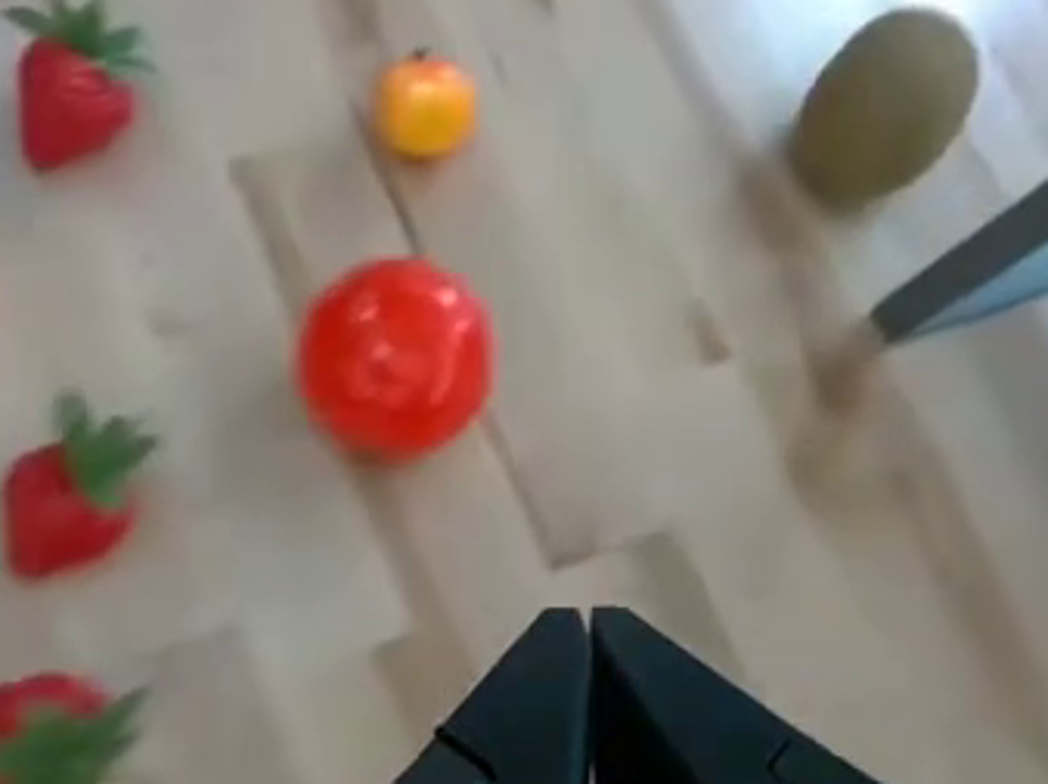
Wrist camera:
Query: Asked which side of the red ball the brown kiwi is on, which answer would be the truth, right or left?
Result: right
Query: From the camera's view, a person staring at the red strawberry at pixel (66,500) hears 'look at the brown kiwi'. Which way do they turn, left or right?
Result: right
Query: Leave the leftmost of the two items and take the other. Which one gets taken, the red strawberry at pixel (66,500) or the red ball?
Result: the red ball
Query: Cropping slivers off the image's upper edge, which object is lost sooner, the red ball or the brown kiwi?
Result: the brown kiwi
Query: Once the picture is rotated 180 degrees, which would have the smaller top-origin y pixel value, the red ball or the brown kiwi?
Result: the red ball
